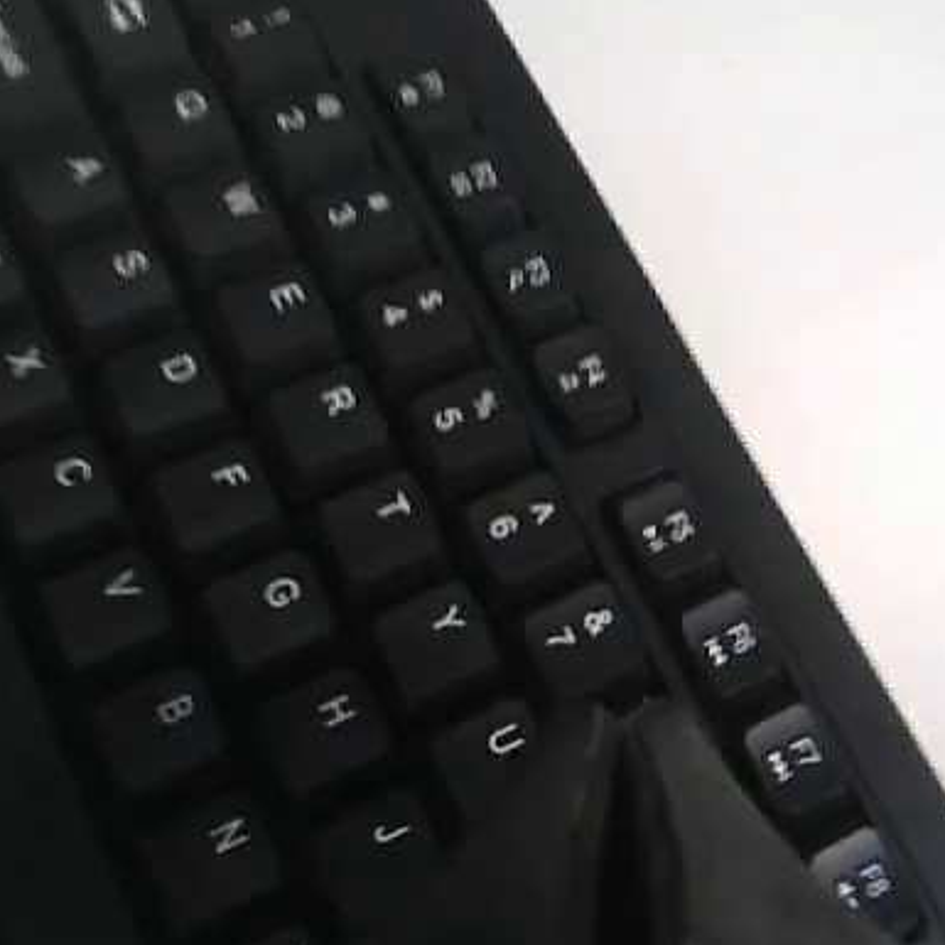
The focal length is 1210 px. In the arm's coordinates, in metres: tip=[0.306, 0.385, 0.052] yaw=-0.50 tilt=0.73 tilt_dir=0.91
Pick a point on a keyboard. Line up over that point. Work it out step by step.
Keyboard: at (278, 447)
Going straight down, the gripper lands at: (558, 885)
Offset right in the picture ≈ -0.043 m
Offset up in the picture ≈ 0.060 m
Picture right, in the arm's axes = (cos(yaw), sin(yaw)) = (cos(-0.50), sin(-0.50)) = (0.878, -0.479)
Picture up, in the arm's axes = (-sin(yaw), cos(yaw)) = (0.479, 0.878)
Move = offset right * picture right + offset up * picture up = -0.043 * (0.878, -0.479) + 0.060 * (0.479, 0.878) = (-0.009, 0.073) m
Target = tip + move = (0.306, 0.385) + (-0.009, 0.073) = (0.297, 0.458) m
Length of the move = sqrt((-0.009)^2 + 0.073^2) = 0.074 m
Lined up before moving (within 0.02 m)? 0.074 >= 0.02, so no
